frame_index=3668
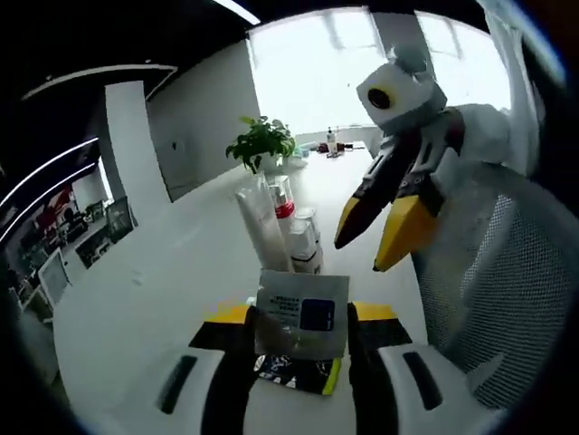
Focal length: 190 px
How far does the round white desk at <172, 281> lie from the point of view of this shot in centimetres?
About 35.6 centimeters.
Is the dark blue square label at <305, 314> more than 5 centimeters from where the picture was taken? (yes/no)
Yes.
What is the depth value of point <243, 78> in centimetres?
About 210.1 centimeters.
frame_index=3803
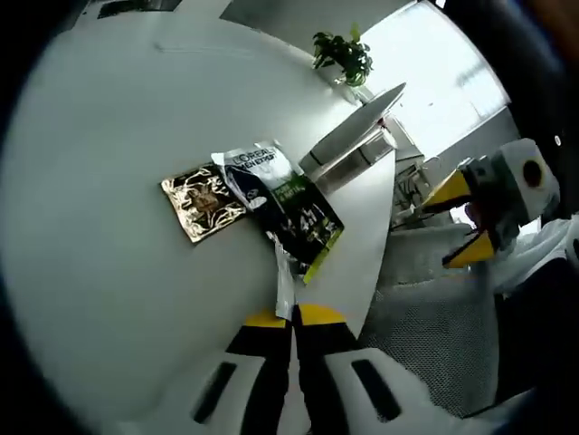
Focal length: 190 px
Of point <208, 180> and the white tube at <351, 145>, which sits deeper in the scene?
The white tube at <351, 145>.
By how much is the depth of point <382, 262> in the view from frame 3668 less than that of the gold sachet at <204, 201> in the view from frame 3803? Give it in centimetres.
5.5 centimeters.
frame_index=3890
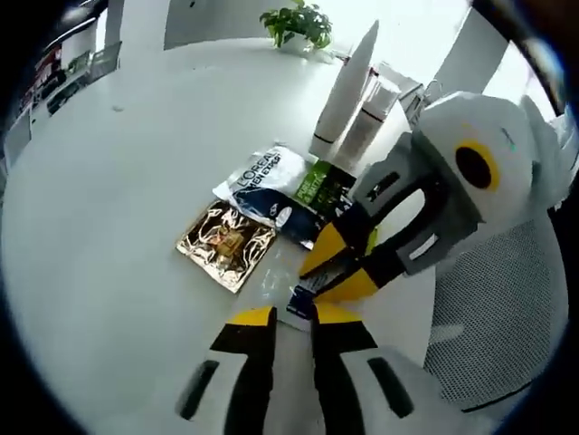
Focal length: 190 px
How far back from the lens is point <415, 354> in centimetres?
About 12.5 centimeters.
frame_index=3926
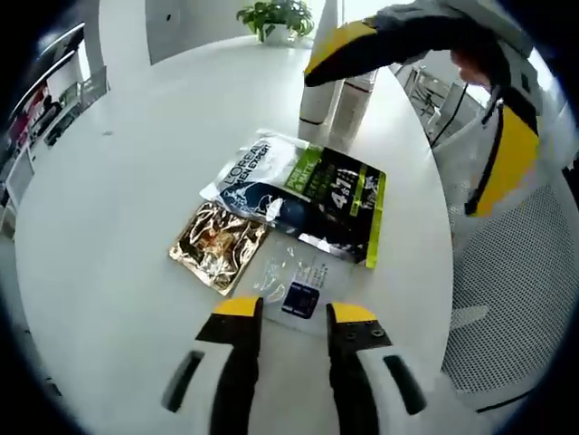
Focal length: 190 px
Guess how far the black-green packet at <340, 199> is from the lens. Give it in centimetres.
About 17.1 centimeters.
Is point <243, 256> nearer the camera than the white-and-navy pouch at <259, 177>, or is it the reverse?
Point <243, 256>.
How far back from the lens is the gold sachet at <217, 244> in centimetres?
About 13.8 centimeters.
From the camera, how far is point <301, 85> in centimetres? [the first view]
About 204.7 centimeters.
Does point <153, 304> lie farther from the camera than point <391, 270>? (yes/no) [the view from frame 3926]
No.
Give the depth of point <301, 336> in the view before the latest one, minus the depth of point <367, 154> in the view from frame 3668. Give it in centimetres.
-97.6 centimeters.
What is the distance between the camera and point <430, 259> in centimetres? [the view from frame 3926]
About 15.1 centimeters.
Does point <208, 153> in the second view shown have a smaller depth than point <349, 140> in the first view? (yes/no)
Yes.
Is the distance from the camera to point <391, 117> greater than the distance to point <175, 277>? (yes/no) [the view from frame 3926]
Yes.
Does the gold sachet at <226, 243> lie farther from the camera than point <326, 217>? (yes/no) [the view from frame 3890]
No.
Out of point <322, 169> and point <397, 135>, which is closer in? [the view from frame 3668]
Point <397, 135>.
